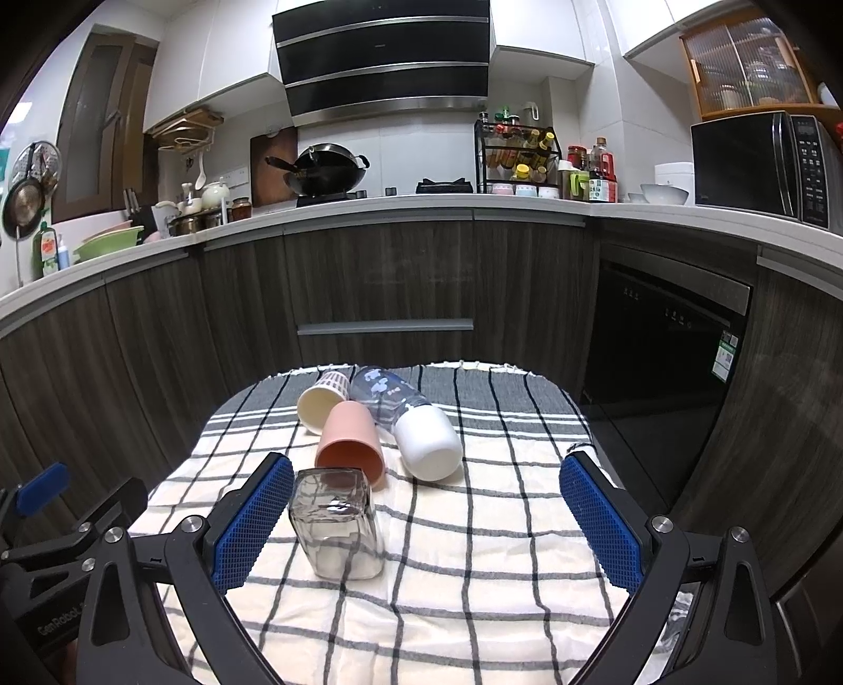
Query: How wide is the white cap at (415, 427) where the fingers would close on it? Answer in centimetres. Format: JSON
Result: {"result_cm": 6.3}
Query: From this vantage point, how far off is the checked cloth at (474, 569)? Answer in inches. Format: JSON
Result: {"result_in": 9.5}
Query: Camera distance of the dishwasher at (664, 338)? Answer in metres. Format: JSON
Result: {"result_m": 0.590}
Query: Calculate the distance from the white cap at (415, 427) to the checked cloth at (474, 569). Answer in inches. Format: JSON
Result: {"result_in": 6.4}
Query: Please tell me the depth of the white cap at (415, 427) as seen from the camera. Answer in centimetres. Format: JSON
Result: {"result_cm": 34.8}
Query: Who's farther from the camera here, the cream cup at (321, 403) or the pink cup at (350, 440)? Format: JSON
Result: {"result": "cream cup"}
